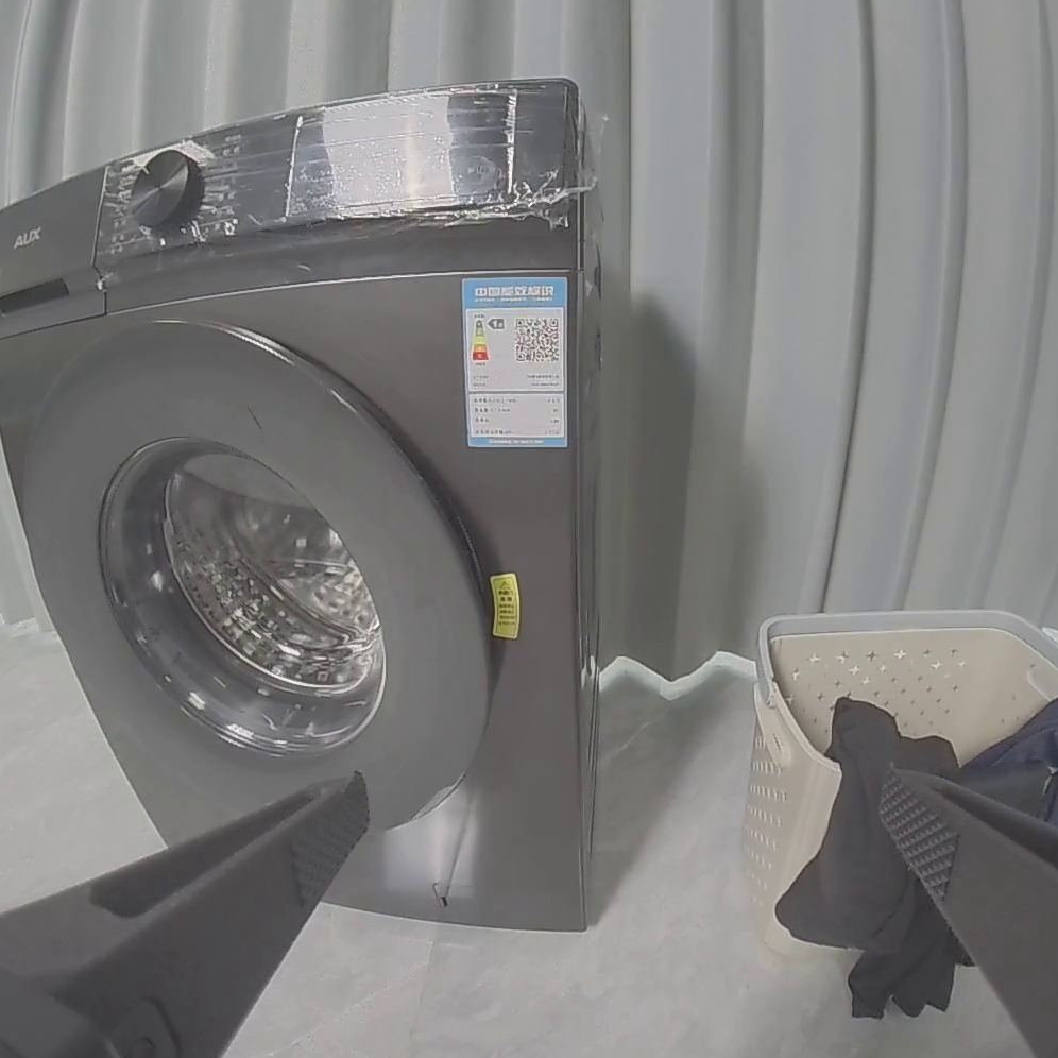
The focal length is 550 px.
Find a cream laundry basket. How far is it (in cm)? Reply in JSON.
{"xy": [963, 677], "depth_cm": 65.0}
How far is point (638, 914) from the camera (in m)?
0.597
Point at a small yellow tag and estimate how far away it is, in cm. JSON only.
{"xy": [502, 581], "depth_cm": 39.5}
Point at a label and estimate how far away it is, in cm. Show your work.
Location: (517, 320)
Opposite edges: (515, 276), (515, 446)
Span in pixels = 446 - 276 = 170 px
Actual span ≈ 10.9 cm
Depth = focal length × actual span / span in pixels = 550 × 10.9 / 170 = 35.3 cm
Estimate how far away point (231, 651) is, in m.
0.513
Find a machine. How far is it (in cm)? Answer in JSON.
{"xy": [375, 490], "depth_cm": 33.7}
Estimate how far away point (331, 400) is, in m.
0.312
